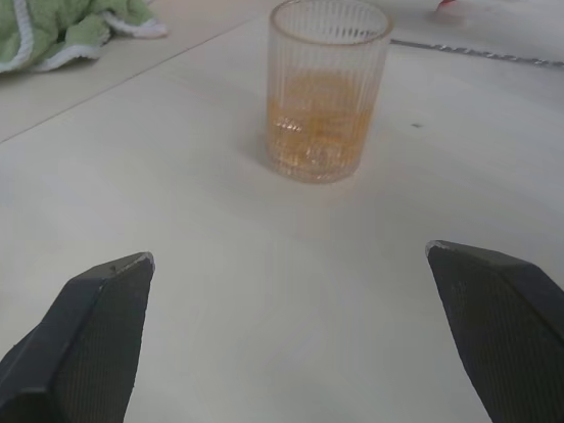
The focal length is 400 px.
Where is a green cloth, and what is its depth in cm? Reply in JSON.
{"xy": [26, 24], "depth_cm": 34.6}
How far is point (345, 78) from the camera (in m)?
0.220
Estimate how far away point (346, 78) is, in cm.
22.0
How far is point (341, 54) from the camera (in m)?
0.209
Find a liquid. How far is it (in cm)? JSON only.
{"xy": [319, 124], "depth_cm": 23.9}
